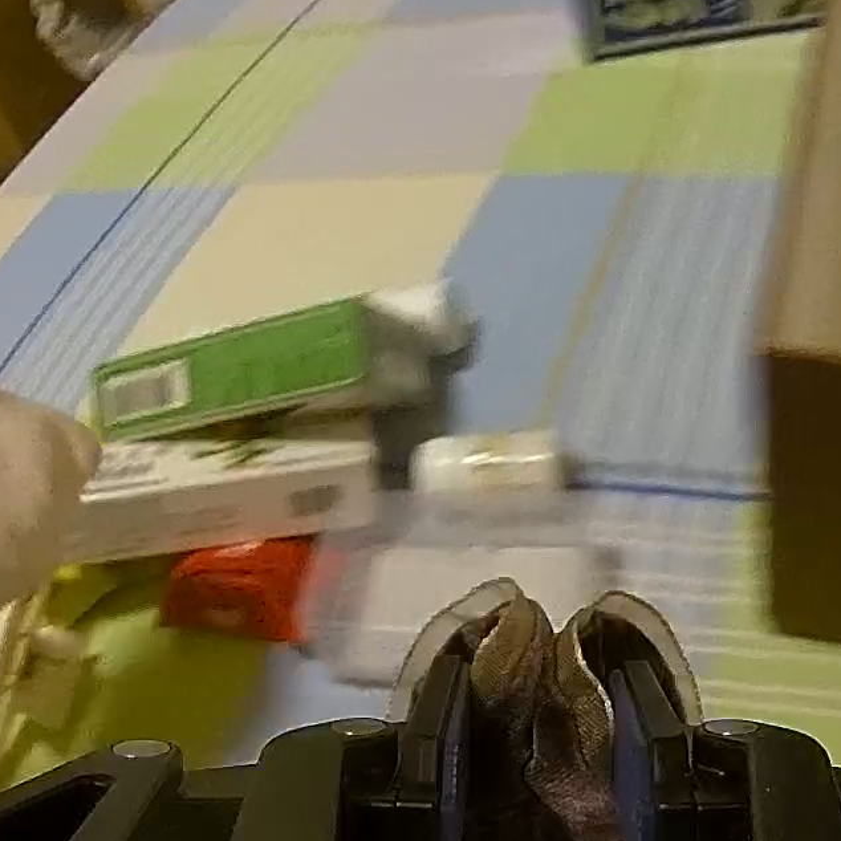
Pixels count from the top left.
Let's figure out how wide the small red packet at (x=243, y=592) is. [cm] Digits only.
3.1

